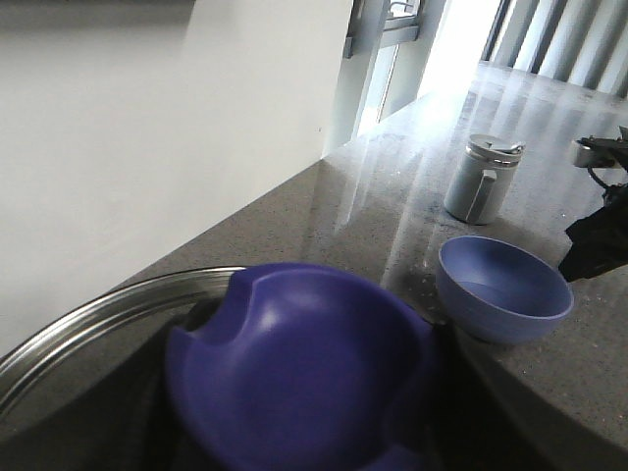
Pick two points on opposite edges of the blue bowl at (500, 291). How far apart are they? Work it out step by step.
Actual span ≈ 13.8 cm
Edge pixels: (440, 263), (558, 322)
Span in pixels = sqrt((558 - 440)^2 + (322 - 263)^2) = 132 px
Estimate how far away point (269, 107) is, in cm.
62.6
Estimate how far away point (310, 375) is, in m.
0.100
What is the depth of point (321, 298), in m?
0.116
